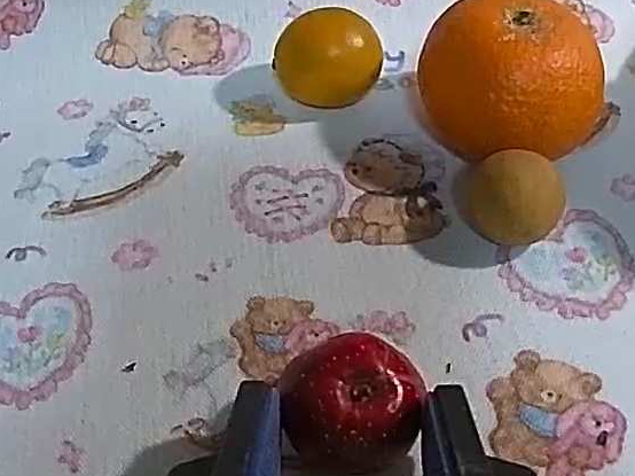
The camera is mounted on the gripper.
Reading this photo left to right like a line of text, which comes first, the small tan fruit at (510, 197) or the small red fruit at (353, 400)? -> The small red fruit
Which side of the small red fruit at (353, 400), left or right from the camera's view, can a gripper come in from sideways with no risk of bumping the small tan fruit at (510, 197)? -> Left
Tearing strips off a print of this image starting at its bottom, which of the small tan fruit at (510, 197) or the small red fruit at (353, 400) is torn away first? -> The small red fruit
